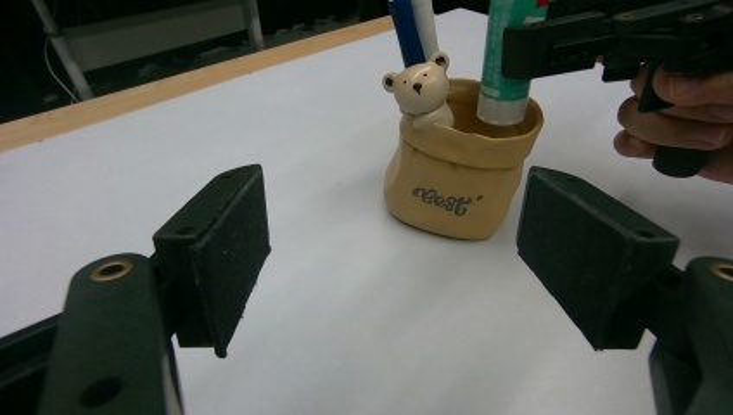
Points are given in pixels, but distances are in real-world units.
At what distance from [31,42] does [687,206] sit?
181.0 cm

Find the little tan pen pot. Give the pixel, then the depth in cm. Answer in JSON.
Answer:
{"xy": [462, 168], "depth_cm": 20.2}

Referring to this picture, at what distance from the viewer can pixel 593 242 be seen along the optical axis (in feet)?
0.269

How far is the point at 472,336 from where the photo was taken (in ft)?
0.630

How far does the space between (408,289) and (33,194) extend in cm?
27.2

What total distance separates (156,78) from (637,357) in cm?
208.0

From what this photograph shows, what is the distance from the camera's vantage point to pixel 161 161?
0.297m

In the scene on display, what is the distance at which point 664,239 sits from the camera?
0.235ft

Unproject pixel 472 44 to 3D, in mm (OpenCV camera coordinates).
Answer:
(142, -218, 498)

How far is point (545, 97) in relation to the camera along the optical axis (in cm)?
38.9

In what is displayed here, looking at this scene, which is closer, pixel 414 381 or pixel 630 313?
pixel 630 313

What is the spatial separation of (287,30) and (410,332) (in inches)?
97.45

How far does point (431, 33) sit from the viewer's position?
203mm

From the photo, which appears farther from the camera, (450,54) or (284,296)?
(450,54)

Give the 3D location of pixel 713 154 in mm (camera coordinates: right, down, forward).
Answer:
(204, -31, 219)

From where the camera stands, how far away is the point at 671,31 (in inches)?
5.87

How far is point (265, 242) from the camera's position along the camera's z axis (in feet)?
0.344

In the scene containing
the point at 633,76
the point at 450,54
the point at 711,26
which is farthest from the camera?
the point at 450,54
